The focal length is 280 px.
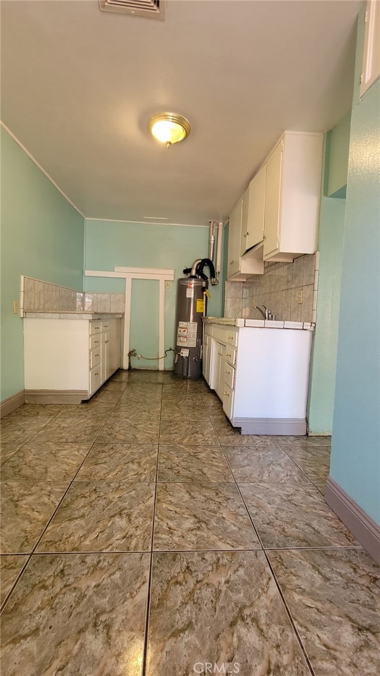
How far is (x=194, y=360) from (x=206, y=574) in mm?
3067

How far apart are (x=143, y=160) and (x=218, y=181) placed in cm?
78

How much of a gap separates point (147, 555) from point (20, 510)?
612mm

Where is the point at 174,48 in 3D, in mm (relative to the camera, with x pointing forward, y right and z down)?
(1448, -81, -1480)

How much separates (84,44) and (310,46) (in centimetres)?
114

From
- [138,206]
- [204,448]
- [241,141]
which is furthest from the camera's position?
[138,206]

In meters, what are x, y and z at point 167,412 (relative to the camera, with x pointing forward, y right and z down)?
(2.50, -0.20, 0.66)

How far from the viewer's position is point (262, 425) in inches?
83.6

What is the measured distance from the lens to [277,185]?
2152mm

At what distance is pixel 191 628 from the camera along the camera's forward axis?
30.3 inches

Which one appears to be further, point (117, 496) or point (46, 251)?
point (46, 251)

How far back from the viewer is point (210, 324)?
11.2ft

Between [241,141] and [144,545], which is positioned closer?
[144,545]

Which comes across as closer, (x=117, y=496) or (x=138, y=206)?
(x=117, y=496)

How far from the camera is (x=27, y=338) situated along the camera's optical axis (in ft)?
8.39

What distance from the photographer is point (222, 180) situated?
2.86 metres

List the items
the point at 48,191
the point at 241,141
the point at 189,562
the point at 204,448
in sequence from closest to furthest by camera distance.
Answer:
1. the point at 189,562
2. the point at 204,448
3. the point at 241,141
4. the point at 48,191

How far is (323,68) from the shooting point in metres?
1.53

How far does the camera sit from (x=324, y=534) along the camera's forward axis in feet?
3.76

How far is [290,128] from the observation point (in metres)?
2.04

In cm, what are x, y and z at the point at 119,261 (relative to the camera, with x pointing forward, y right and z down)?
(432, -108, -117)

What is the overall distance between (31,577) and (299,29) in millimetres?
2474

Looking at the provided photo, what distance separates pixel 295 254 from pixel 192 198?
1.66 metres
